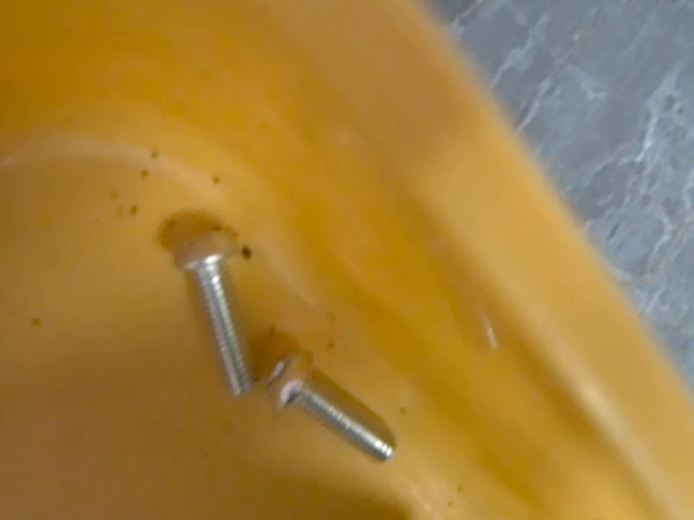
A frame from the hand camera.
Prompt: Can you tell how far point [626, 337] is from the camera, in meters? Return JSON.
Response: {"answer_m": 0.101}

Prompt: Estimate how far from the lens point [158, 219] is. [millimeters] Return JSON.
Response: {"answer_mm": 85}

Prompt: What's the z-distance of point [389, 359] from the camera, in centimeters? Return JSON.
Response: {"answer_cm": 9.1}

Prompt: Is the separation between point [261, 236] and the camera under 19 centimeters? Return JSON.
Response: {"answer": true}

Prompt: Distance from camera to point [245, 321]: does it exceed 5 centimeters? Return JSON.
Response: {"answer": true}

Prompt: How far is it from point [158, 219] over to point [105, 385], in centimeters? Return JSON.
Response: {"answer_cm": 2.6}

